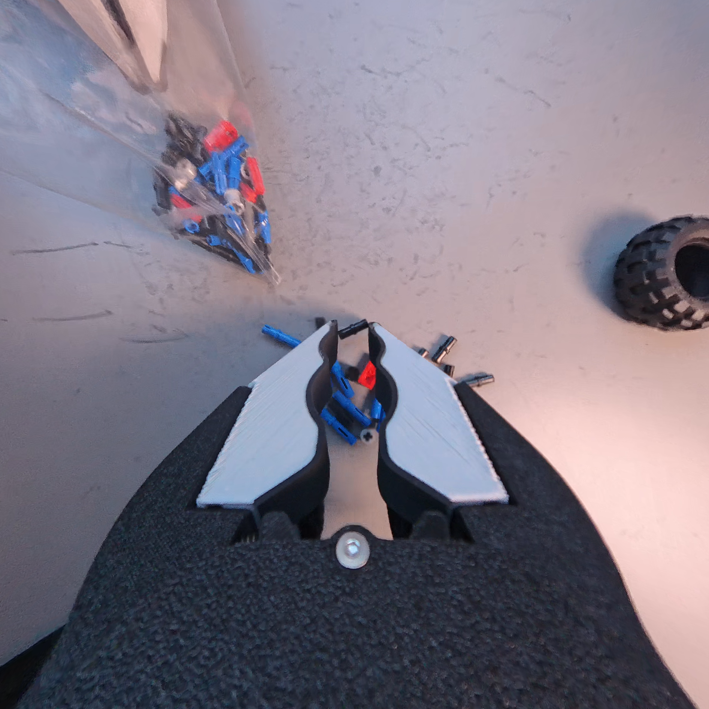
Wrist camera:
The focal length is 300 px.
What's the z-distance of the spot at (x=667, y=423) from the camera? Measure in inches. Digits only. 6.4
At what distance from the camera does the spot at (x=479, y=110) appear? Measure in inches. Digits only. 6.6
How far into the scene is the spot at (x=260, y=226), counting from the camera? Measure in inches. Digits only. 5.9
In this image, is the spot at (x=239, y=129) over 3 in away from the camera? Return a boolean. True
